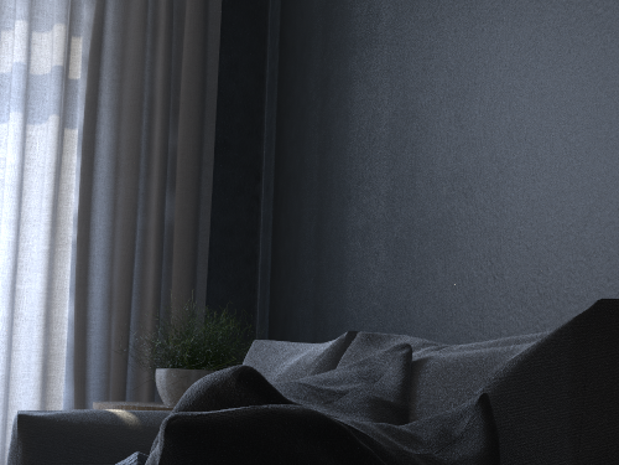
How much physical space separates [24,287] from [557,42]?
8.13 feet

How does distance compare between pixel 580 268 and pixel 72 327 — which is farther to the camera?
pixel 72 327

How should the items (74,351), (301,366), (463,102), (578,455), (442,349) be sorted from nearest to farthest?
(578,455) < (442,349) < (301,366) < (463,102) < (74,351)

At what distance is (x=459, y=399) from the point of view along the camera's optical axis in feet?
4.30

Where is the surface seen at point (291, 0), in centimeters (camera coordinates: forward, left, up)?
(410, 7, 87)

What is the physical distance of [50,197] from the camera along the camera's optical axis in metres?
3.99

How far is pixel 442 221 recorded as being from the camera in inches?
96.4

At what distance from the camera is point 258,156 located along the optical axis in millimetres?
4387

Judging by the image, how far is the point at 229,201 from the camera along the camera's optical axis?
171 inches

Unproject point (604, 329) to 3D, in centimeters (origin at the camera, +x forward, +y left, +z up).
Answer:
(121, -32, -10)

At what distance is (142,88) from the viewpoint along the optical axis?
13.4 feet

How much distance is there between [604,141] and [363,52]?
1.44 meters

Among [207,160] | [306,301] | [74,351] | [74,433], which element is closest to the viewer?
[74,433]

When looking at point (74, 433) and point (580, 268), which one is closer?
point (580, 268)

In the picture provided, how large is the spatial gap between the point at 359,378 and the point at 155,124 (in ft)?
8.87

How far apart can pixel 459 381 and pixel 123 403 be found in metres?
2.09

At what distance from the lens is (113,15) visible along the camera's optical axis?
4.13m

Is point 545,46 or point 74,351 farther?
point 74,351

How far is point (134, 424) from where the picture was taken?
283cm

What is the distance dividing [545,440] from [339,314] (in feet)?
6.50

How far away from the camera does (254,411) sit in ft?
3.36

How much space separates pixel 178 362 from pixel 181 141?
3.64 ft

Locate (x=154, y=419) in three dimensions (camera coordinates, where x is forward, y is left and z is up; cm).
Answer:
(286, 41, -49)
